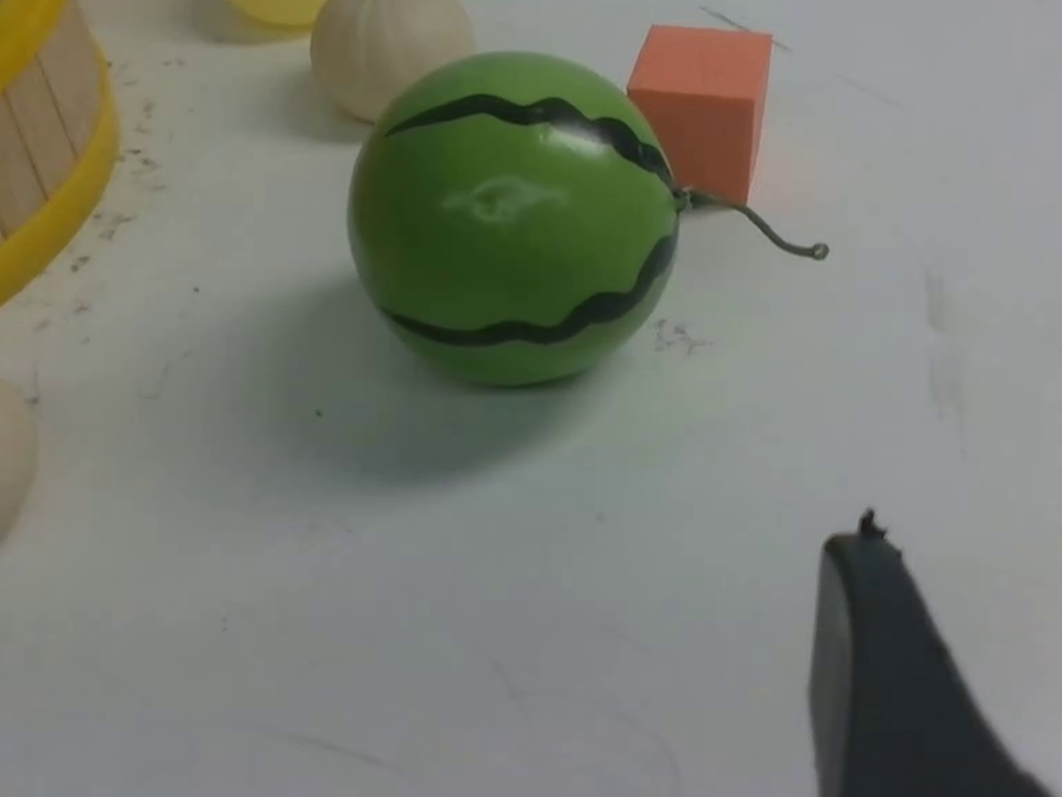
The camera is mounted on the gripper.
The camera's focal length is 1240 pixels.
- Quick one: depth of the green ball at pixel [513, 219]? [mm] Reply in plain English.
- Relative to the camera, the green ball at pixel [513, 219] sits at a depth of 248 millimetres.
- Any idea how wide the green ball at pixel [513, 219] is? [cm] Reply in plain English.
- The span of the green ball at pixel [513, 219] from edge to edge is 6.9 centimetres.
